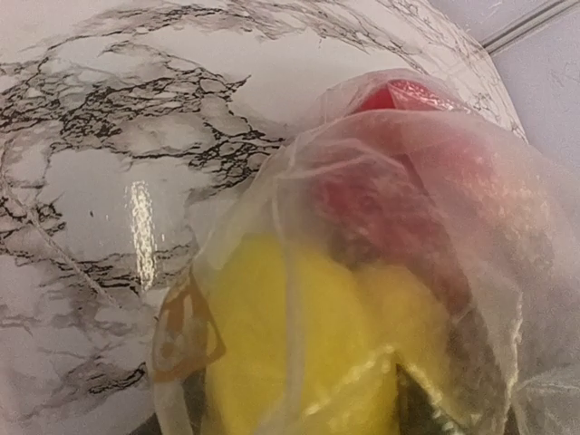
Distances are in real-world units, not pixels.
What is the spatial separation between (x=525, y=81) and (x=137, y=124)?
726mm

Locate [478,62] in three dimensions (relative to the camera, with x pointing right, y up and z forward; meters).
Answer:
(0.315, 0.279, 0.413)

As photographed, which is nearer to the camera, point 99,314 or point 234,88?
point 99,314

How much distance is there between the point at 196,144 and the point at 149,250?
0.156 feet

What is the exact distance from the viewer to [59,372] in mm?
71

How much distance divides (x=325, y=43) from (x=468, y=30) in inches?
20.37

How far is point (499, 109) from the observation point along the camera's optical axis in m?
0.395

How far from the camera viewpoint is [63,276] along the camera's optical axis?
0.081m

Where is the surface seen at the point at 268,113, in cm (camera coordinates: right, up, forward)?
(-1.3, 5.3, 14.2)

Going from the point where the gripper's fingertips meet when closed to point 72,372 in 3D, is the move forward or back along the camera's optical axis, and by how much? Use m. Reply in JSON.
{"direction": "back", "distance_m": 0.019}

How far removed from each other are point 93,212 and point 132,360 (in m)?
0.053

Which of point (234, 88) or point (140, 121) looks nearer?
point (140, 121)

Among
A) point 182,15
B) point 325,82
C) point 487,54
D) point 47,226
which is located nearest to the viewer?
point 47,226

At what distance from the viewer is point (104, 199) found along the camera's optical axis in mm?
94

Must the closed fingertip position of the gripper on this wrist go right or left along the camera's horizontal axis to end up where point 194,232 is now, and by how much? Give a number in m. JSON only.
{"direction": "left", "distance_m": 0.039}

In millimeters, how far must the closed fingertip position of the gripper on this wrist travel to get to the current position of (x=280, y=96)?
131

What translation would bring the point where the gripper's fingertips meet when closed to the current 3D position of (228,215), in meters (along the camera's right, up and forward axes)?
(-0.027, 0.056, 0.025)

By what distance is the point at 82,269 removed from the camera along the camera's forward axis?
85 millimetres

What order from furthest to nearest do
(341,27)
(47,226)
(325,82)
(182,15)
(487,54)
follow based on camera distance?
1. (487,54)
2. (341,27)
3. (325,82)
4. (182,15)
5. (47,226)

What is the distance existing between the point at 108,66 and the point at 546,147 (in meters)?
0.699

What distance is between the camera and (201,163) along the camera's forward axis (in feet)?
0.387

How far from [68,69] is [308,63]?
13.1cm

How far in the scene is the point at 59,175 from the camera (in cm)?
8.6

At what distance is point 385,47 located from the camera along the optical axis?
22.8 centimetres

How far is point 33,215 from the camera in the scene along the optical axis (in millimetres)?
79

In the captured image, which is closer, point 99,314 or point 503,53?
point 99,314

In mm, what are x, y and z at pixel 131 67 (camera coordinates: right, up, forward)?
(-72, 69, 109)
